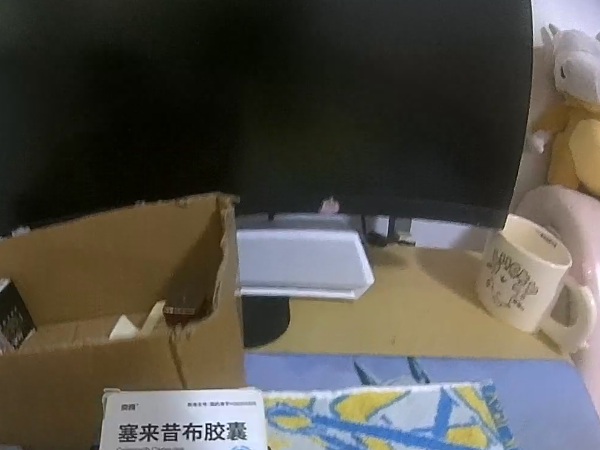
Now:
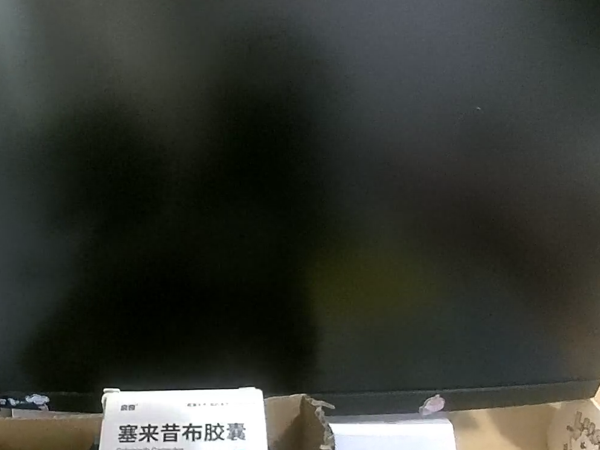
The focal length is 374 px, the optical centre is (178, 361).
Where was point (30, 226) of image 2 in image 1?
[13, 96]
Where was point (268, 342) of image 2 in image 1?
[183, 155]
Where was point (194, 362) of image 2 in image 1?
[132, 178]
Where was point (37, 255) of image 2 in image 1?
[18, 115]
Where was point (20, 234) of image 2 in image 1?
[6, 103]
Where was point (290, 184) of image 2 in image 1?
[183, 47]
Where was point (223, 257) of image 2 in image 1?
[144, 98]
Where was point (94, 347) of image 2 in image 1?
[60, 177]
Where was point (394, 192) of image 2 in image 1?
[257, 44]
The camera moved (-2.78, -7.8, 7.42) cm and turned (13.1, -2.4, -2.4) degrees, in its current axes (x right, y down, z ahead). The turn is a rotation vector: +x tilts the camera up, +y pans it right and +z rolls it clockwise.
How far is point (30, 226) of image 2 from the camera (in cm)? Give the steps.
Match in image 1: (13, 96)
Lens distortion: too large to triangulate
Estimated depth ≈ 17.5 cm
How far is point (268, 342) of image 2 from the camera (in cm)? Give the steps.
Match in image 1: (183, 155)
Lens distortion: too large to triangulate
Estimated depth ≈ 18.9 cm
